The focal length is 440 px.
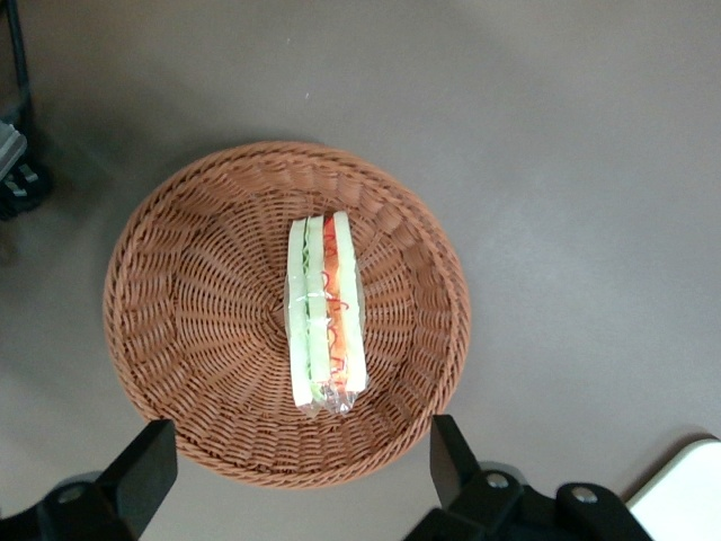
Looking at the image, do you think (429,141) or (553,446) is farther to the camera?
(553,446)

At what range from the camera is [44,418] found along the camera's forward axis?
409 millimetres

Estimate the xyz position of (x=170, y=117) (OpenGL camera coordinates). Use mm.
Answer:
(-159, 130, -357)

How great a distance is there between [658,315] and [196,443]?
17.13 inches

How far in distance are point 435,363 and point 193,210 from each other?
234 mm

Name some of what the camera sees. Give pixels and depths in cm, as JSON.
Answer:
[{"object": "basket", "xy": [180, 327], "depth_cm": 37.9}, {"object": "sandwich", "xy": [325, 316], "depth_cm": 32.8}]

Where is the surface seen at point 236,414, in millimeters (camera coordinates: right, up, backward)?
(-115, -124, -392)

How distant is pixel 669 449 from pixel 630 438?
44 mm

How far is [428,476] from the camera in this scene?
1.445 ft

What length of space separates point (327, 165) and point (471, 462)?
252 mm

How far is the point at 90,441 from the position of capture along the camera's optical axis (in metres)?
0.42

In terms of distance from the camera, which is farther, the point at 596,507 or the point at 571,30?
the point at 571,30

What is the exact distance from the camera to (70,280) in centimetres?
38.2

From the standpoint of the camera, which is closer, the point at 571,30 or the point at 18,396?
the point at 571,30

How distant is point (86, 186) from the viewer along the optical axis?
365 millimetres

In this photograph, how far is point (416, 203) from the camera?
333mm

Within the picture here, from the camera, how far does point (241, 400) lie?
0.39 meters

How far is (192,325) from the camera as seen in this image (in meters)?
0.38
